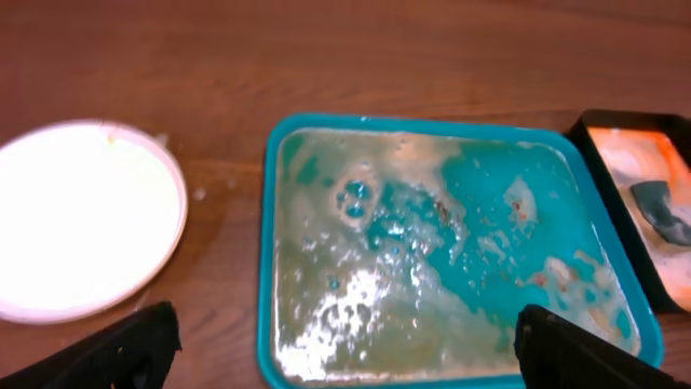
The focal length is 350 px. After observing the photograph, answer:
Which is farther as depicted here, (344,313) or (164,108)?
(164,108)

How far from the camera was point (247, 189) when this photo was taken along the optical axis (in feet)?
1.243

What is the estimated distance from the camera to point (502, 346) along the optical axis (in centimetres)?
34.3

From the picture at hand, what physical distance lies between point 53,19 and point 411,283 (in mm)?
551

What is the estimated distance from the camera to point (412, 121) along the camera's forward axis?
446mm

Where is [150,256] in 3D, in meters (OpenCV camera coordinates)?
(-0.182, 0.057, 0.324)

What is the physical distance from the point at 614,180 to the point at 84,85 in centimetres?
64.6

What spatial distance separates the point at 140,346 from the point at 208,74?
17.09 inches

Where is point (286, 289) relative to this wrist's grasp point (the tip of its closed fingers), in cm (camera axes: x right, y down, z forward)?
(-5.6, 5.5, 23.8)

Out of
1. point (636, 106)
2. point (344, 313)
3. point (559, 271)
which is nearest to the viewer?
point (344, 313)

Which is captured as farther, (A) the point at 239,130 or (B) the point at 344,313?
(A) the point at 239,130

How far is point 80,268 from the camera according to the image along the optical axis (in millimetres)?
311

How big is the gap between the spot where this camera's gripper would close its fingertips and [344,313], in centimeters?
25.0

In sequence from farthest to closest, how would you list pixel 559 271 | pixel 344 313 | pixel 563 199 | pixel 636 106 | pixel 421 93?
1. pixel 636 106
2. pixel 421 93
3. pixel 563 199
4. pixel 559 271
5. pixel 344 313

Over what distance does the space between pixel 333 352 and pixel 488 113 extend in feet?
1.254

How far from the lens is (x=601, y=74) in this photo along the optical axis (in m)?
0.591

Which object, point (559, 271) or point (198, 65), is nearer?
point (559, 271)

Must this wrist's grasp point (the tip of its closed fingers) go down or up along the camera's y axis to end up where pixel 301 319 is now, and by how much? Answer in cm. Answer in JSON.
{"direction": "down", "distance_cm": 8.0}

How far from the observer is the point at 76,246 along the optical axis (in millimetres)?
318

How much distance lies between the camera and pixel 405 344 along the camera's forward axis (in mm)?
330

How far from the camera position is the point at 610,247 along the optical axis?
16.17 inches

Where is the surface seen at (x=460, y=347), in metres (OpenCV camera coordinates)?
(0.110, 0.146, 0.337)

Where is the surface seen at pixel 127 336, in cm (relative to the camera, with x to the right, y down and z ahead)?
(-4.7, 3.0, 7.4)

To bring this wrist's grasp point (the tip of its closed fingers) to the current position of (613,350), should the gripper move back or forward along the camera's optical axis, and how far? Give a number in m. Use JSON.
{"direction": "back", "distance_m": 0.028}

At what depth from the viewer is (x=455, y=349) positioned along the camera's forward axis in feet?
1.098

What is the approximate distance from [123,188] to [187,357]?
0.178 meters

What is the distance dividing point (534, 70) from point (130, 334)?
25.39 inches
